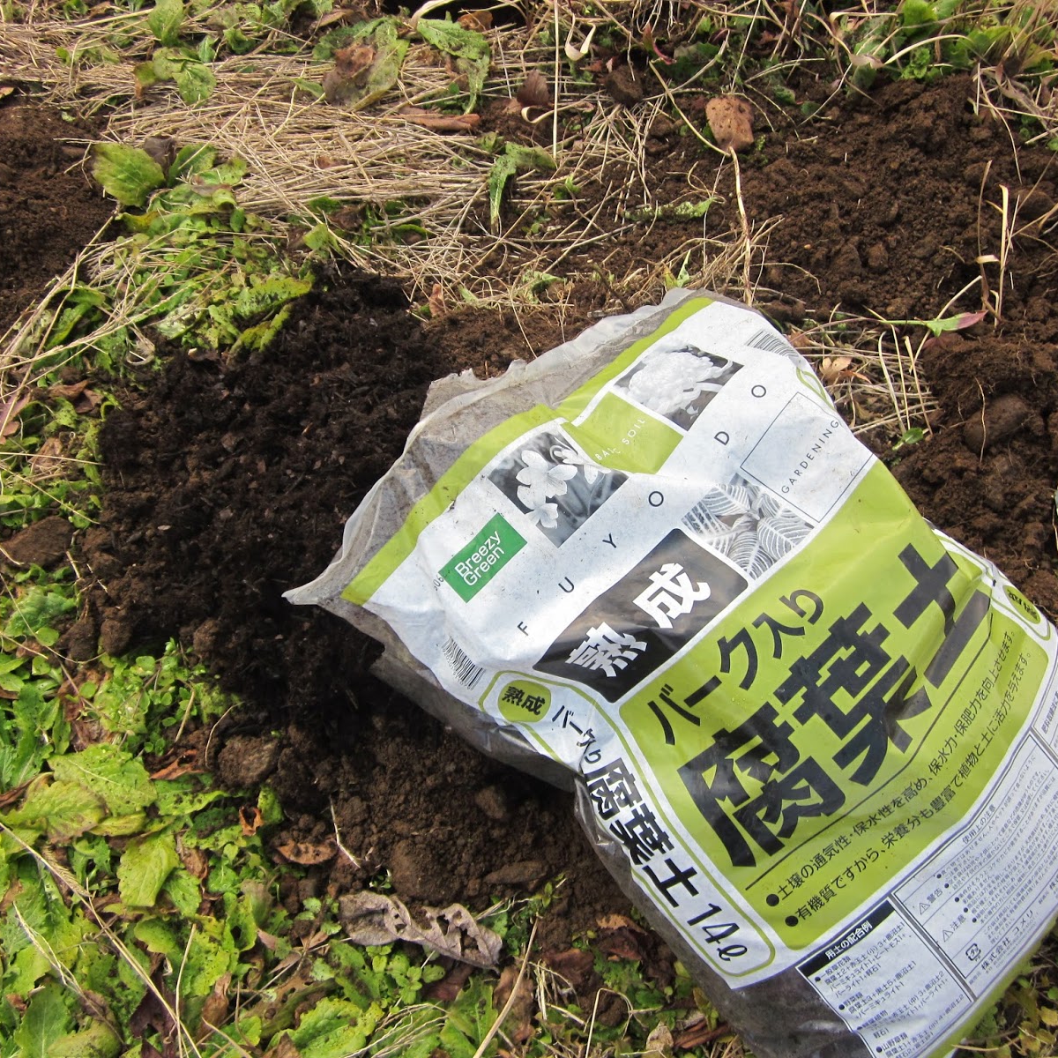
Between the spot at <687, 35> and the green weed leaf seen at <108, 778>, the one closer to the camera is the green weed leaf seen at <108, 778>.
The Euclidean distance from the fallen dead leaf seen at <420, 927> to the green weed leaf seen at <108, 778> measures 228 millimetres.
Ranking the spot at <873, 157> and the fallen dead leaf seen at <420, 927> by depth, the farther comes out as the spot at <873, 157>.
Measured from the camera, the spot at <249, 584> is 619 millimetres away.
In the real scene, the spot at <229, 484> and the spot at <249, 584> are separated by 73 millimetres, point to point.
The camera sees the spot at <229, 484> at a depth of 645 millimetres.
